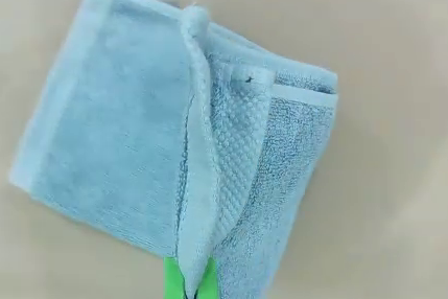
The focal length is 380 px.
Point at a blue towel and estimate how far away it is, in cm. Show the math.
Position in the image: (171, 85)
Opposite edges: (130, 241), (227, 30)
Span in the image = sqrt((227 - 130)^2 + (241 - 30)^2) = 232 px
Real span: about 17.0 cm
Depth = focal length * real span / span in the image = 380 * 17.0 / 232 = 27.8 cm
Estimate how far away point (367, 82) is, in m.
0.254
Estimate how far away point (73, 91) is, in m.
0.263
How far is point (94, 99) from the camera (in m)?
0.263
